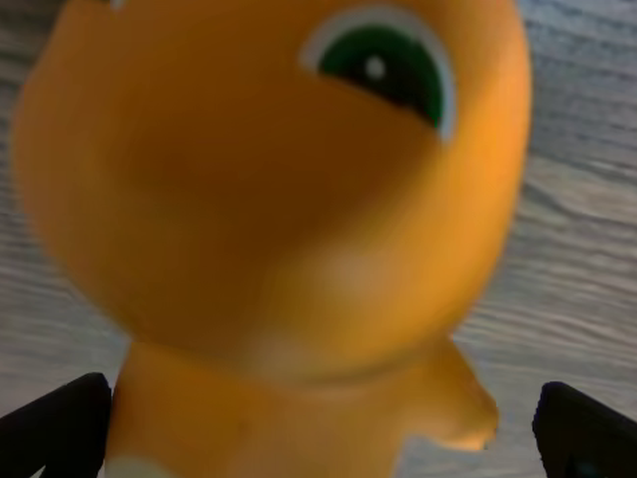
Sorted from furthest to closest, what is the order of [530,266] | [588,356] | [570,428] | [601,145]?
[588,356] → [530,266] → [601,145] → [570,428]

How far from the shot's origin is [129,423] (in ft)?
0.296

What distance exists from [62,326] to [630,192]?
6.87 inches

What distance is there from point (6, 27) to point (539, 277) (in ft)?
0.480

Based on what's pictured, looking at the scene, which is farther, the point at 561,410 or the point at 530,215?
the point at 530,215

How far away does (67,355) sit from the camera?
0.507ft

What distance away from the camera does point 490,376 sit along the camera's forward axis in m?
0.165

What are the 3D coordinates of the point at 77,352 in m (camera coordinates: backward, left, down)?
(-0.153, 0.085, 0.040)

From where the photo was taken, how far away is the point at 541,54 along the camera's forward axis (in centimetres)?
8.9

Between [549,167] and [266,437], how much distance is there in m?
0.091

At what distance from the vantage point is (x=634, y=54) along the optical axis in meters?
0.089

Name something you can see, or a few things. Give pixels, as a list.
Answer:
- orange toy [272, 200]

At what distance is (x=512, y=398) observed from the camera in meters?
0.175

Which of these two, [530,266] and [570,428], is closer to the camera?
[570,428]

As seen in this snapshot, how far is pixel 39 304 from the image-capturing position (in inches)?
5.42

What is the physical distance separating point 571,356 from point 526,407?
0.036 m

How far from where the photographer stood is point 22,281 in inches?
5.16

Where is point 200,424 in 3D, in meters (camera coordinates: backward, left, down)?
(-0.087, 0.024, 0.037)
